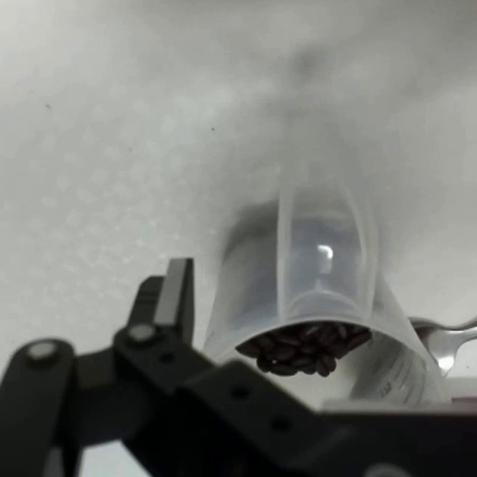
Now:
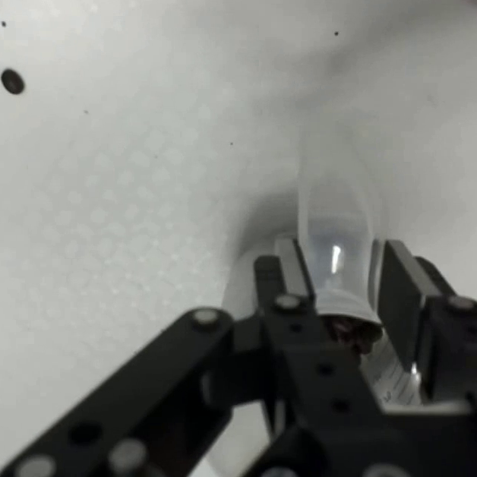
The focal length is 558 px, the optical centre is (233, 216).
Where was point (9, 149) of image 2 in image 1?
out of view
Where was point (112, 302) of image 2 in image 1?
[99, 308]
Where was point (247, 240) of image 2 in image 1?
[237, 233]
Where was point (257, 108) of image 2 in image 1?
[238, 89]
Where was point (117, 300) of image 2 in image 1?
[104, 305]
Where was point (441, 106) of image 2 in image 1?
[444, 72]
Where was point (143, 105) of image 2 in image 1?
[110, 95]
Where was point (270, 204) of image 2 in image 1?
[261, 193]
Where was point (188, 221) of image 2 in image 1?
[172, 217]
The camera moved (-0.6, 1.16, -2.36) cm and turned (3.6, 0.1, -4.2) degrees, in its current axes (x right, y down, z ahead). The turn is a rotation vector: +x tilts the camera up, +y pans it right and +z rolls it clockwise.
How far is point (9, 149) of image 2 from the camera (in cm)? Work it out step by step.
Same point in image 1: out of view, so can't triangulate
Estimated depth ≈ 25.8 cm
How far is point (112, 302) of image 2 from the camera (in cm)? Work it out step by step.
Same point in image 1: (99, 308)
Lens distortion: small
Corrected for the turn = (99, 308) rotated by (-3.6, -0.1, 4.2) degrees = (89, 334)
Parallax in y = 334 - 302 = 32 px
Pixels from centre = 334 - 216 = 118 px
Depth = (focal length * move down - pixels from centre * move ahead) / parallax = (558 * 1.16 - 118 * (-2.36)) / 32 = (647.28 - (-278.48)) / 32 = 925.76 / 32 = 28.9 cm
